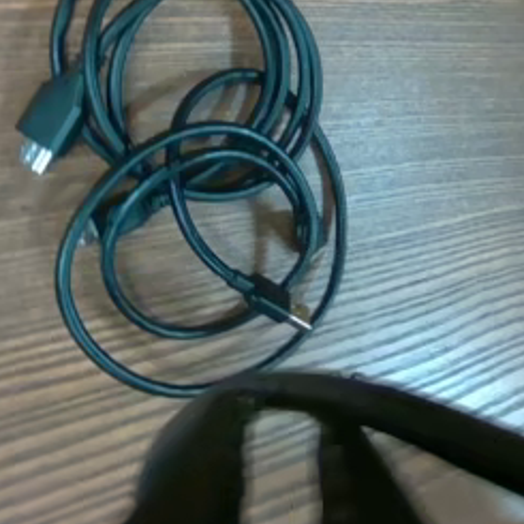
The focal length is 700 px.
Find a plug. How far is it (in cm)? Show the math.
Pixel: (54, 116)
Edges: (24, 163), (80, 79)
Size in the image = sqrt((80 - 24)^2 + (163 - 79)^2) = 101 px
True size: about 3.9 cm
Distance = focal length * true size / size in the image = 700 * 3.9 / 101 = 27.0 cm
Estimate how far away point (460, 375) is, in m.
0.398
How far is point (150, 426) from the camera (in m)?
0.302
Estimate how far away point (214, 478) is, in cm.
6.9
